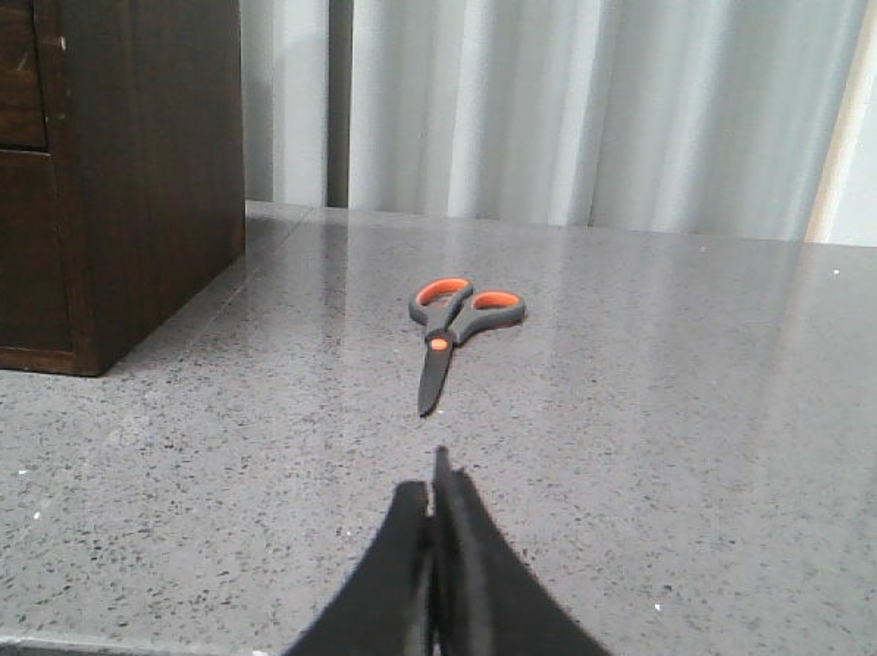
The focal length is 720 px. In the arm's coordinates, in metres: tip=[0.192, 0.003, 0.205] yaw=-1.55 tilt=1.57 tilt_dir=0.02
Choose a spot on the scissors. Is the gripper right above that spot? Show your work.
Scissors: at (447, 330)
Spot straight below the gripper: below the picture
Offset right in the picture ~ 0.014 m
Offset up in the picture ~ 0.332 m
Picture right, in the arm's axes = (cos(yaw), sin(yaw)) = (cos(-1.55), sin(-1.55)) = (0.021, -1.000)
Picture up, in the arm's axes = (-sin(yaw), cos(yaw)) = (1.000, 0.021)
Move = offset right * picture right + offset up * picture up = 0.014 * (0.021, -1.000) + 0.332 * (1.000, 0.021) = (0.332, -0.007) m
Goal = tip + move = (0.192, 0.003) + (0.332, -0.007) = (0.524, -0.004) m
Length of the move = sqrt(0.332**2 + (-0.007)**2) = 0.332 m
Lined up (within 0.02 m)? 0.332 >= 0.02, so no
